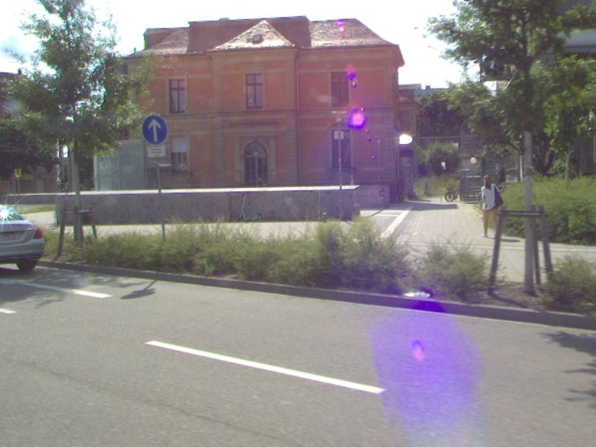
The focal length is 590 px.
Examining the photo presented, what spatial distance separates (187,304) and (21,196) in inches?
3155

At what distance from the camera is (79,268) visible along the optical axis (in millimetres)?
13616

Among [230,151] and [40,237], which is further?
[230,151]

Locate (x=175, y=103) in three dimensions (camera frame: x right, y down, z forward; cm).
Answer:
(-915, -879, 4613)

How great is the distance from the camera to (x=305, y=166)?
4332 cm

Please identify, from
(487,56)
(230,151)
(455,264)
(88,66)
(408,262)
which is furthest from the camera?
(230,151)

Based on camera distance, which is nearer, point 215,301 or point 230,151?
point 215,301

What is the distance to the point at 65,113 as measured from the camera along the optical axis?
15134mm

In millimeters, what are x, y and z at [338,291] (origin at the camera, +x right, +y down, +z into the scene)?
(609, 967, 8746)

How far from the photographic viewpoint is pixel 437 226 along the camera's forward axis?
20192 mm

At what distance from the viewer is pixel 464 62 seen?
306 inches

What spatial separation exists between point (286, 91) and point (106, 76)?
28.2 m

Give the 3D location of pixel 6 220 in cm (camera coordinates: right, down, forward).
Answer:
(-569, -7, 1259)

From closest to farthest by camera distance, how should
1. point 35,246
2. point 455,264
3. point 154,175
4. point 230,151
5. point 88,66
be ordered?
point 455,264 < point 35,246 < point 88,66 < point 154,175 < point 230,151

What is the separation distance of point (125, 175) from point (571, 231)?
95.4ft

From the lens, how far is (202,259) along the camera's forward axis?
11568mm

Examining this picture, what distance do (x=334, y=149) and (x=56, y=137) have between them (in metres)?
34.7

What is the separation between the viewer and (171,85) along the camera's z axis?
45642 mm

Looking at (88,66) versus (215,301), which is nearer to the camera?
(215,301)

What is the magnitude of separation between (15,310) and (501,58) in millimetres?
7317

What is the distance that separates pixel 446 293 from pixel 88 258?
915 centimetres

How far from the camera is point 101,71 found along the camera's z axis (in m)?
15.1

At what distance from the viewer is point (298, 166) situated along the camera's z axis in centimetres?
4288
